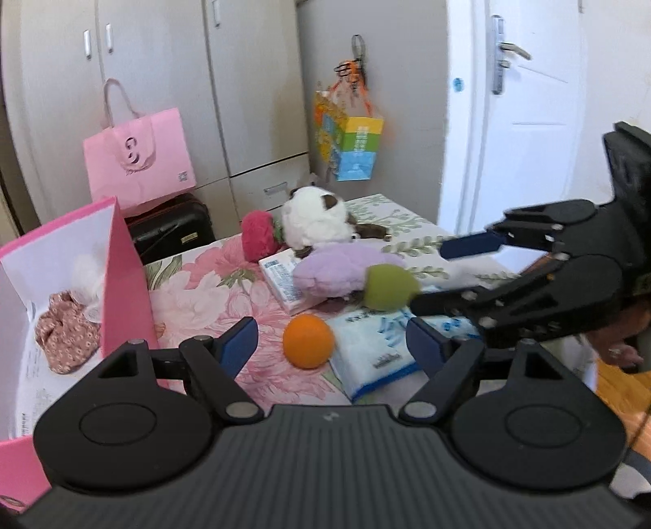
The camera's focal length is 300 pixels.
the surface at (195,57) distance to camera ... 0.747 meters
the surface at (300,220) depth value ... 0.312 meters
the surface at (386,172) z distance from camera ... 0.843 meters
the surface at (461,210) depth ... 0.771 meters
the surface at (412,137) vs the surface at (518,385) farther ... The surface at (412,137)
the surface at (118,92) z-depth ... 0.651 meters
